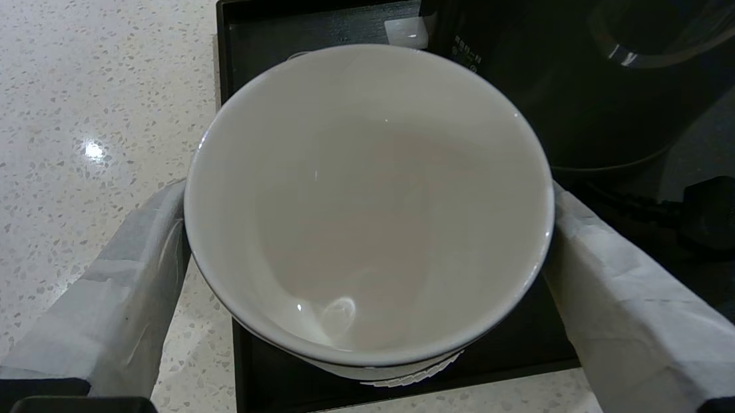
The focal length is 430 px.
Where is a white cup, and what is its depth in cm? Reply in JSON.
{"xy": [369, 189], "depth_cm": 14.4}
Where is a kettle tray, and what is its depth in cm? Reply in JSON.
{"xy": [292, 29], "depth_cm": 28.1}
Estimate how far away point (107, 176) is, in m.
0.244
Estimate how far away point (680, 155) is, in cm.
21.0
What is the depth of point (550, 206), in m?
0.106
